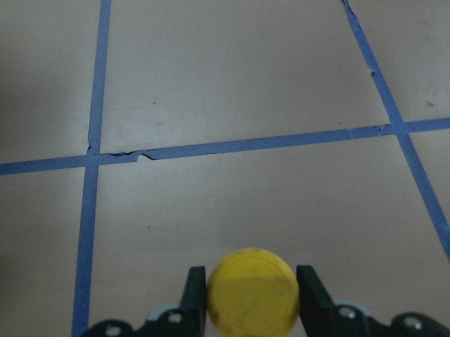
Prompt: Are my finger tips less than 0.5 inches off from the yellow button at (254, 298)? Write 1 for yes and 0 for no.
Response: 0

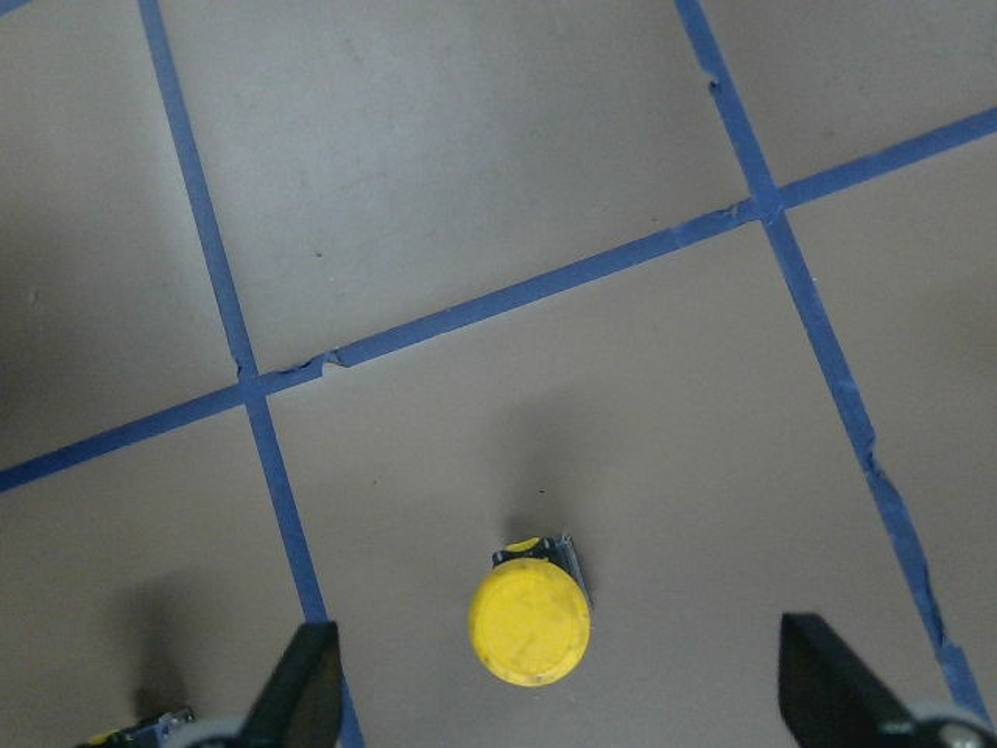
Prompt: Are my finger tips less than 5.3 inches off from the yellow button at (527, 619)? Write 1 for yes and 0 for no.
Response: 1

